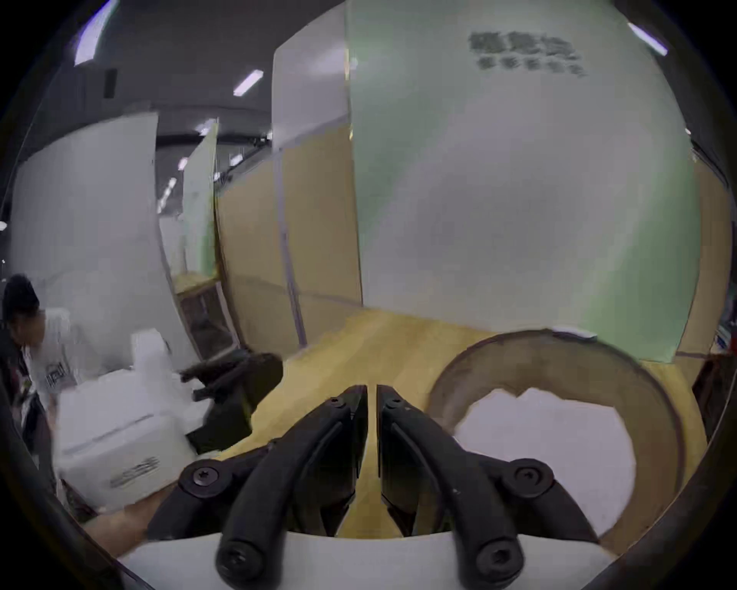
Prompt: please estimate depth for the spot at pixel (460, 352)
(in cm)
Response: roughly 47.0 centimetres

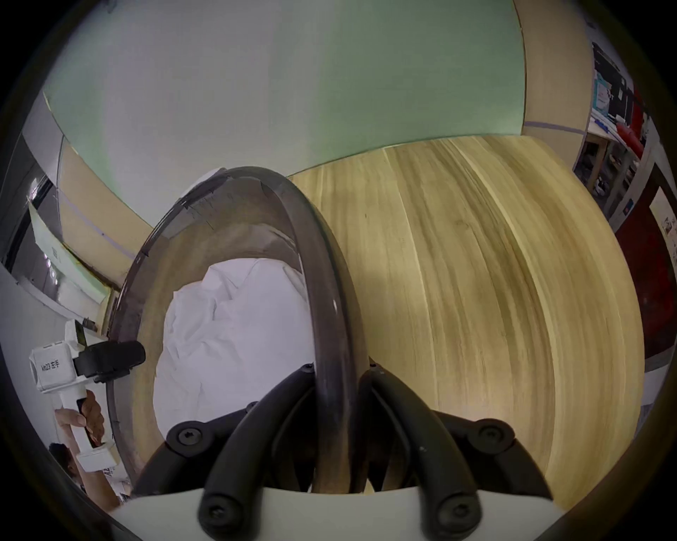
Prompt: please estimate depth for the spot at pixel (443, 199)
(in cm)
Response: roughly 25.1 centimetres

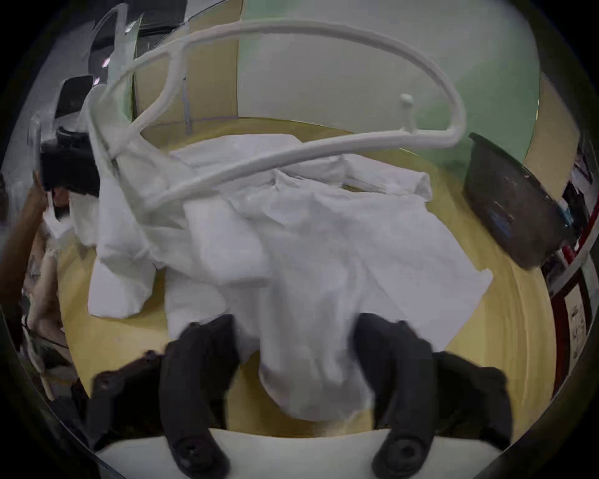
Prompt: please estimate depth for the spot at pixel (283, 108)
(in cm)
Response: roughly 54.2 centimetres

